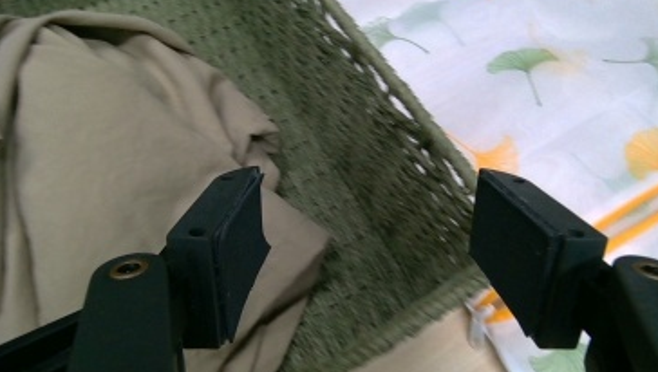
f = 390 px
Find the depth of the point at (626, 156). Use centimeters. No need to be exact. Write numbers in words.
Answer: twenty-eight centimetres
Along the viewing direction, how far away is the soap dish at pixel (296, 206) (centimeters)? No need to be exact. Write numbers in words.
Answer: can't see any soap dish
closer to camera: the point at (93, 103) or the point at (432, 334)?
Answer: the point at (93, 103)
